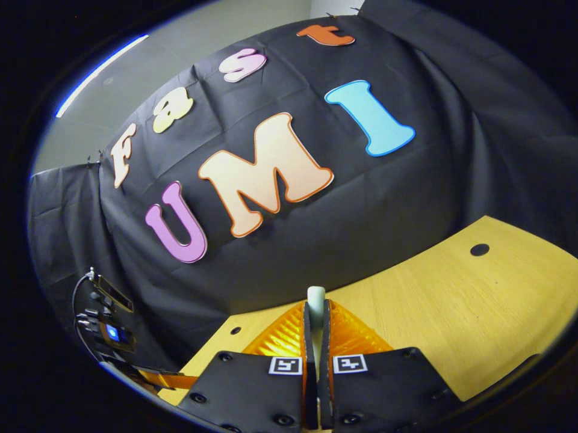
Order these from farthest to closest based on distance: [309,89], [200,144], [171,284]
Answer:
[171,284] > [200,144] > [309,89]

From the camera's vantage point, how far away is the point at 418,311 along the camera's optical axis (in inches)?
10.54

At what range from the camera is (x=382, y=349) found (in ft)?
0.200

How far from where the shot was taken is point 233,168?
21.87 inches

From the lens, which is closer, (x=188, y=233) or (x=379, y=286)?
(x=379, y=286)

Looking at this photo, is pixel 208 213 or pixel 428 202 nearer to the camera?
pixel 428 202

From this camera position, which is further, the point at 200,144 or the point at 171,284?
the point at 171,284

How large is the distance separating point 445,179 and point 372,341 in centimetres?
56.9

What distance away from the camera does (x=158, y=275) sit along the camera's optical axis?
2.085 ft

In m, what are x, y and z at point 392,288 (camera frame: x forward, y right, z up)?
(0.389, 0.249, -0.201)

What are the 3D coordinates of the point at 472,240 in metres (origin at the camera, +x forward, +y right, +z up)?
(0.327, 0.478, -0.069)

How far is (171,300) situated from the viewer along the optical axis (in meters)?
0.635

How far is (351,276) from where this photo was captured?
0.517 m

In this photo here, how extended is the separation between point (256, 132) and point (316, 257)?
1.528 feet

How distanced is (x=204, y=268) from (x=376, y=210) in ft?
1.972

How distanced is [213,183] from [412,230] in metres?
0.617

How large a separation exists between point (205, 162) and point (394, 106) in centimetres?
62.6

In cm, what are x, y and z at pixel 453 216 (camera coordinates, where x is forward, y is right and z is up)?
(41.9, 48.9, 0.3)

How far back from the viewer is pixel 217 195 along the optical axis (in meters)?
0.574

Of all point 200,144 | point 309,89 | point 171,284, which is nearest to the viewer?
point 309,89

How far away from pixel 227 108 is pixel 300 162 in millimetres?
362

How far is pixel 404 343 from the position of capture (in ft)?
0.708

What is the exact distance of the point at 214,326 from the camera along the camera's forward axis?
0.635 metres
